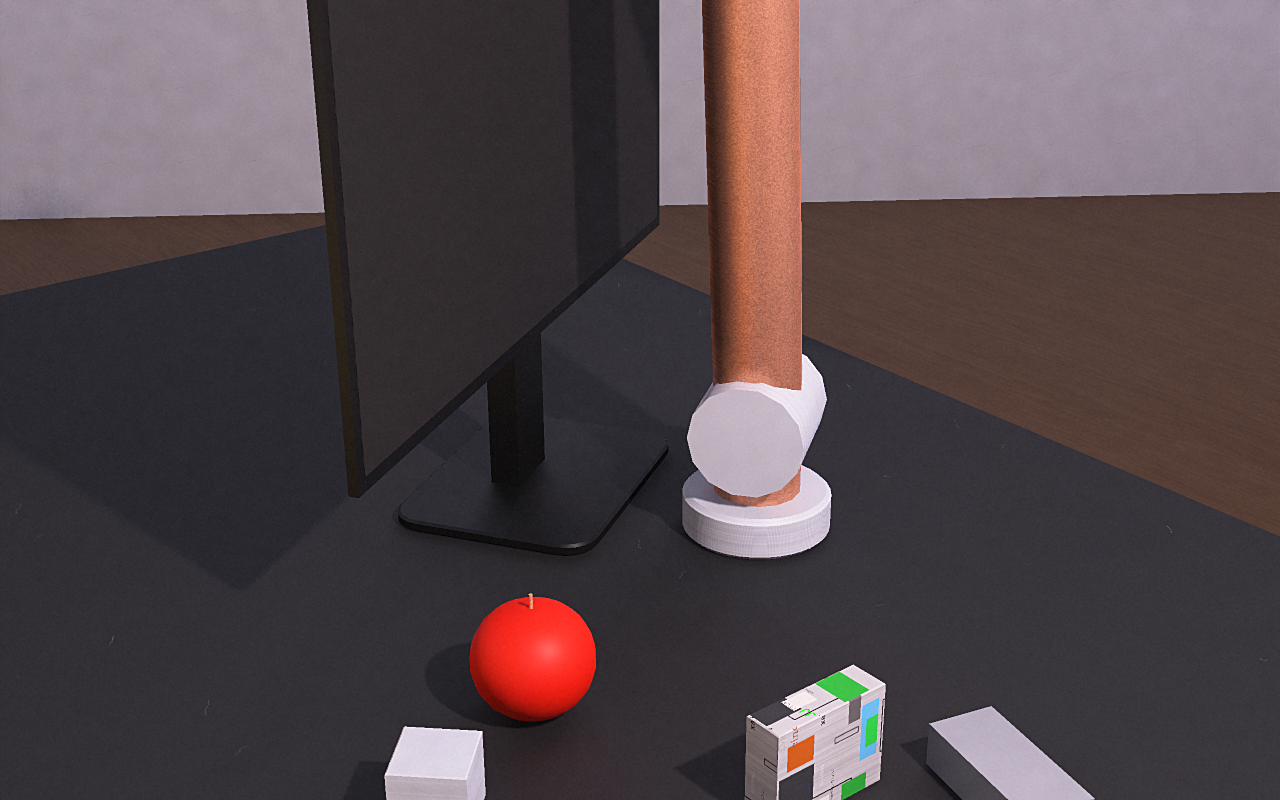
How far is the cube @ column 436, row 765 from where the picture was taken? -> 0.98 m
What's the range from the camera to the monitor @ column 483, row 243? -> 1.23 m
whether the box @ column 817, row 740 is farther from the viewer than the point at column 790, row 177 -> Nope
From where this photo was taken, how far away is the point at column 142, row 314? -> 1.78 m
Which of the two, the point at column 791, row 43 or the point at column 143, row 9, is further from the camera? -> The point at column 143, row 9
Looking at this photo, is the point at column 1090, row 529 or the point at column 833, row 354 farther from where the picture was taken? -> The point at column 833, row 354
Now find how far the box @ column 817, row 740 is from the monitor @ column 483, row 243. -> 0.45 m
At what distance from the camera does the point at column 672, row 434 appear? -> 1.50 m
